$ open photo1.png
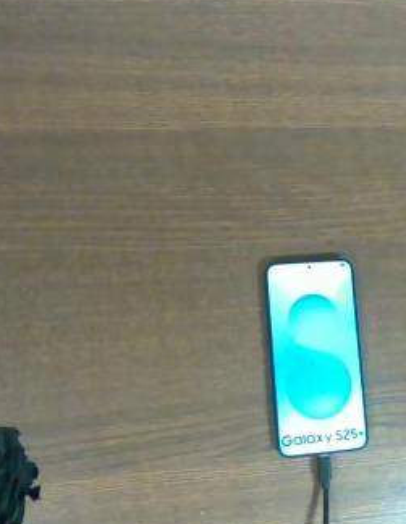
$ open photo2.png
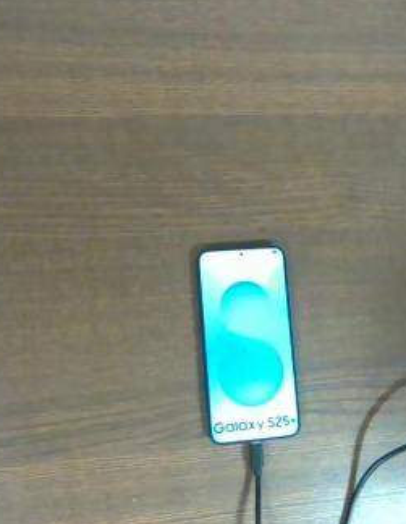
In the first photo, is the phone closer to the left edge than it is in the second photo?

No.

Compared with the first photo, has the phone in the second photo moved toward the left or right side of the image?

Left.

